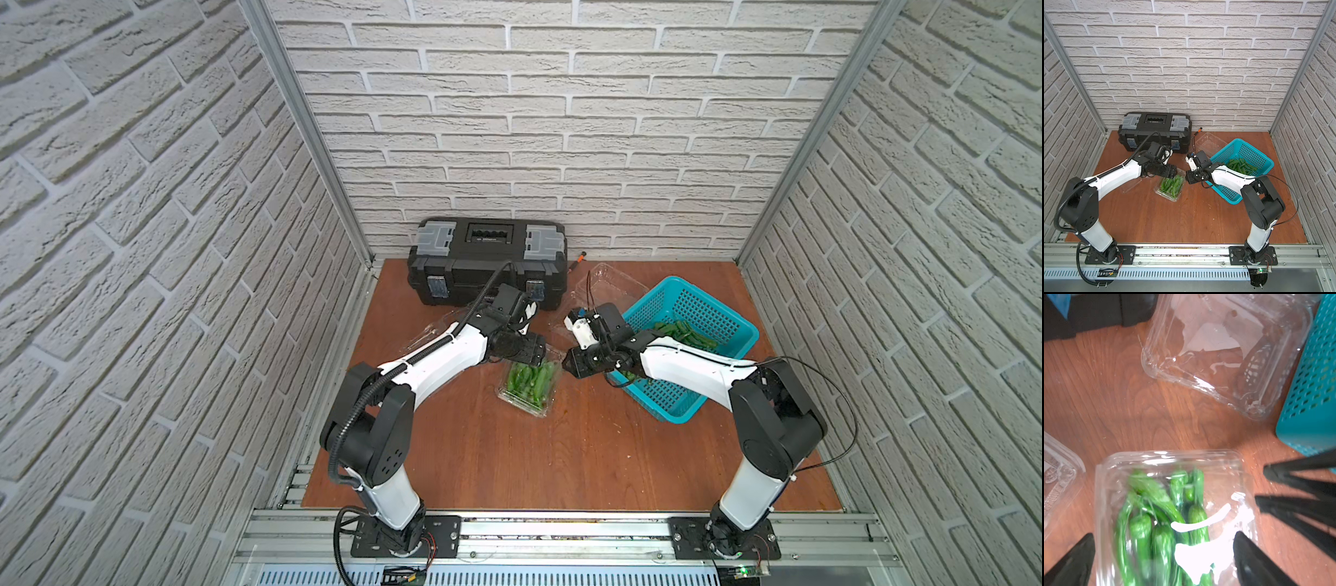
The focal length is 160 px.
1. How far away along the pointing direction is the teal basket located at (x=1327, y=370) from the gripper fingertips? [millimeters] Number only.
129
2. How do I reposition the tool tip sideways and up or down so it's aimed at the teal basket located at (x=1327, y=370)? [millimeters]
right: 175; up: 73
